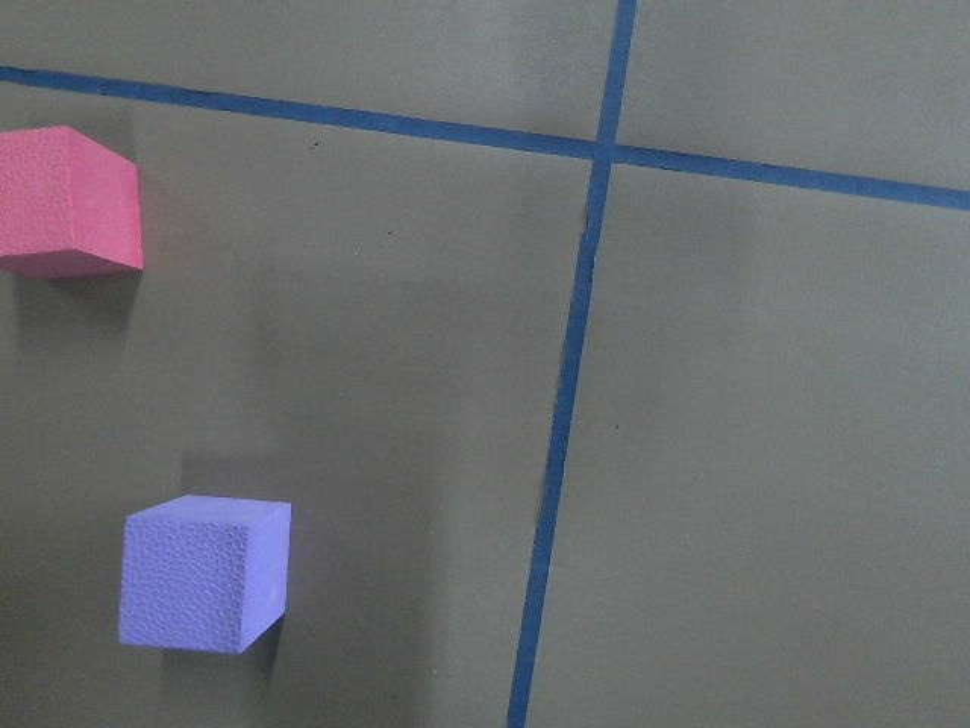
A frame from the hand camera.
Estimate the purple block at 203,574's real width, not how big it looks in the image. (in centimeters)
=> 8.3 cm
what is distance of the purple block at 203,574 to the camera
(in centimeters)
=> 32.9 cm
Distance of the red block at 64,200 from the lens in centimeters?
=> 34.0 cm
